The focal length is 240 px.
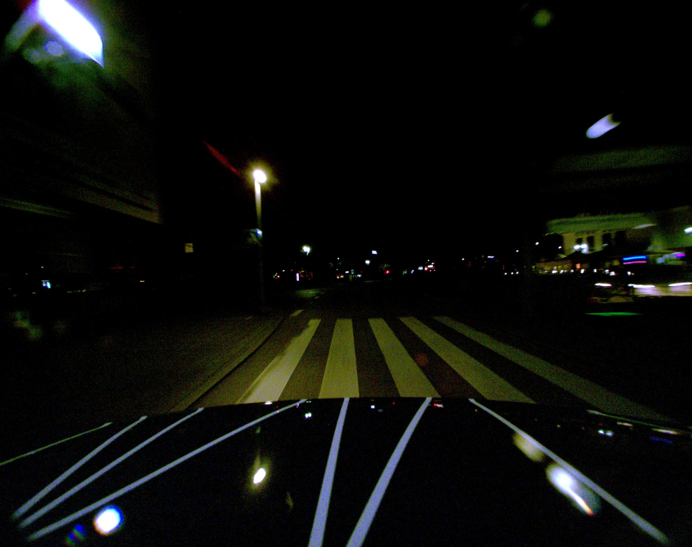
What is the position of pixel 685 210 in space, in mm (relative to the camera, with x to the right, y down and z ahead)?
(35387, -6831, 25416)

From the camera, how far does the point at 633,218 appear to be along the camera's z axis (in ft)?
24.8

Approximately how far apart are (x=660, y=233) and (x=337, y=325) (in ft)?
136

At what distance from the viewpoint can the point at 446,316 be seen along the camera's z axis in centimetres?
781

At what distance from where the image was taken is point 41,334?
541cm

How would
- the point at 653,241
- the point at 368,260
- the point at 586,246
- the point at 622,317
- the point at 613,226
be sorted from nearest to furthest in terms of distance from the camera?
the point at 622,317 → the point at 613,226 → the point at 653,241 → the point at 586,246 → the point at 368,260

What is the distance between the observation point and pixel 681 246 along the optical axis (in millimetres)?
27359

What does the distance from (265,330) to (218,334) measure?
1266 mm

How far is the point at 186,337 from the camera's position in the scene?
652cm

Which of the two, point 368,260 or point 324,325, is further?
point 368,260

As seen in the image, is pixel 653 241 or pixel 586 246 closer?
pixel 653 241

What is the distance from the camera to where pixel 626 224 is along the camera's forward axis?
24.8ft

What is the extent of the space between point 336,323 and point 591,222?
341 inches

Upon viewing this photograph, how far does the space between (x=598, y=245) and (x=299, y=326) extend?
45.2 metres

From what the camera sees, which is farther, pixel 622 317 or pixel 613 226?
pixel 613 226

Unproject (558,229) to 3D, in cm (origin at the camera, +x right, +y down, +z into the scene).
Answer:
(670, -149, 771)

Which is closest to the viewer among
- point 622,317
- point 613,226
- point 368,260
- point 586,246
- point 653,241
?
point 622,317

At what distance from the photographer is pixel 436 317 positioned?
7.91 m

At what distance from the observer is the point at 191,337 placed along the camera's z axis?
6.60 metres

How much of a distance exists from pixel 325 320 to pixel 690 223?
40469 mm

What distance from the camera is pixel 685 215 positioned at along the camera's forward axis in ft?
83.5

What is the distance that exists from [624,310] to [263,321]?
10943 mm

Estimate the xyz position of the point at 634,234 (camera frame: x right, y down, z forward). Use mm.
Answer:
(34526, -5016, 29190)
